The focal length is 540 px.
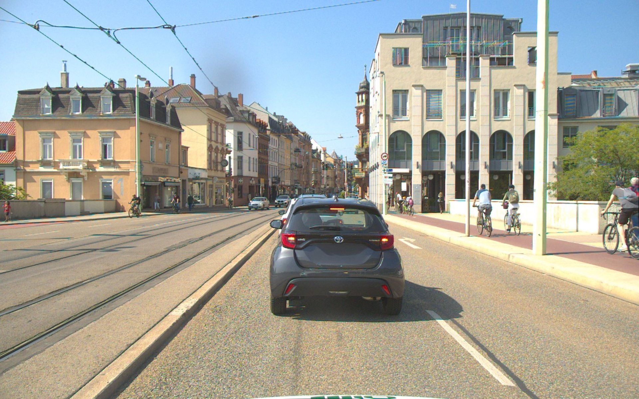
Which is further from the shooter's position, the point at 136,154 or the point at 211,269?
the point at 136,154

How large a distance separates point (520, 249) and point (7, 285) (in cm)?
1162

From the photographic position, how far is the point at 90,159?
158 ft

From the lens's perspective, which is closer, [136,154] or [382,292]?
[382,292]

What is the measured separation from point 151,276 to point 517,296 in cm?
631

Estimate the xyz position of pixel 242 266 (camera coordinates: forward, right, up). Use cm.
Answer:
(1168, -179, -145)

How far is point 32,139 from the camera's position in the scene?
4855cm

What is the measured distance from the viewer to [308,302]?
7.34 m

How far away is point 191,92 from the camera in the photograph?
69.4 metres

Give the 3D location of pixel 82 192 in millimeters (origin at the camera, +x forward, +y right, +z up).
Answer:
(48109, -21693, 348)

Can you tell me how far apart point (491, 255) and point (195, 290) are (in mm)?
9164

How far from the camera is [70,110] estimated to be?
48022 mm

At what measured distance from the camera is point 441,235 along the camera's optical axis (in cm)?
2053

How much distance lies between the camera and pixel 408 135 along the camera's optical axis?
46.1 meters

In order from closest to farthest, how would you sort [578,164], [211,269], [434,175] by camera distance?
[211,269] → [578,164] → [434,175]

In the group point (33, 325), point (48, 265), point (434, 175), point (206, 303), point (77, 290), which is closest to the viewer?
point (33, 325)

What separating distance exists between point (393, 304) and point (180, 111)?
212 ft

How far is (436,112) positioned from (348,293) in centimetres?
4096

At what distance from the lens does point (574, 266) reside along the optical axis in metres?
10.7

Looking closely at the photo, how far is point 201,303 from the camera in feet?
24.3

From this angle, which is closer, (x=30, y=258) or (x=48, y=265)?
(x=48, y=265)

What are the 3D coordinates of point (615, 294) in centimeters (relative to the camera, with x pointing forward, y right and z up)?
(876, 475, -152)

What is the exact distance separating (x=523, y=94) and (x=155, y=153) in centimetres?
3410
